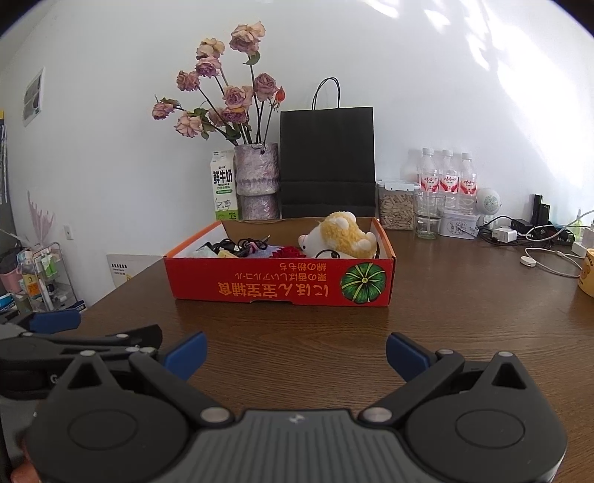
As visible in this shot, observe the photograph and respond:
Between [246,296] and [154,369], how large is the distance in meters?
0.313

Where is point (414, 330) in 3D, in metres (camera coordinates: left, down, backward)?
(-0.143, 0.075, -0.311)

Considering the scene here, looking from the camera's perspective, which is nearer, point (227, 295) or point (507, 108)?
point (227, 295)

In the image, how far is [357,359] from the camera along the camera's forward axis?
27.3 cm

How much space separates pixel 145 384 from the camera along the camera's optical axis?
0.068 meters

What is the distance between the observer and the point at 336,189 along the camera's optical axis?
0.700 m

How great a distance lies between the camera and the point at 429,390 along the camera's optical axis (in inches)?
2.49

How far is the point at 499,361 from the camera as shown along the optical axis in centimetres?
7.0

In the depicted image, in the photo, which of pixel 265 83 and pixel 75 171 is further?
pixel 75 171

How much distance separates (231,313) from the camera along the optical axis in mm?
368

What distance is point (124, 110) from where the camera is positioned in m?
0.842

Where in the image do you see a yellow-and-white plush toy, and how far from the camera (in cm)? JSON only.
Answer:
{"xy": [340, 236], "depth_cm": 43.4}

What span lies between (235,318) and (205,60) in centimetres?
59.8

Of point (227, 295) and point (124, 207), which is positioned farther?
point (124, 207)

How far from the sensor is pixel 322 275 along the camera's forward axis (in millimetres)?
352

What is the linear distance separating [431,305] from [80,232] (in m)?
1.637

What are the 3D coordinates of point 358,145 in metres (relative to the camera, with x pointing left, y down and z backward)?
(-0.155, -0.311, -0.637)

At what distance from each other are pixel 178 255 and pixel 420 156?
695 mm
